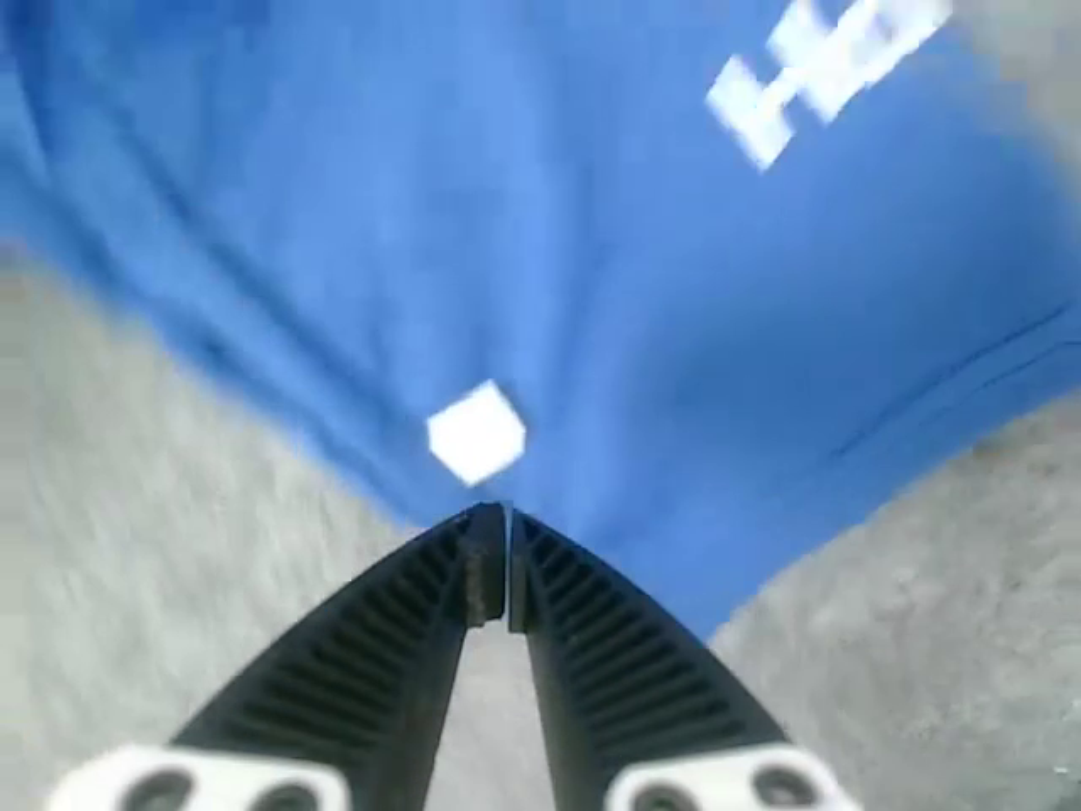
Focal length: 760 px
### Teleop here, how wide is the small white tag so I can set the jaws in mm? Reply in plain English.
21 mm, roughly.

### Let me know the depth of the blue shirt. [mm] Reply in plain English.
That's 159 mm.

### What's the camera's distance to the small white tag in mm? Reply in plain English.
Roughly 173 mm.

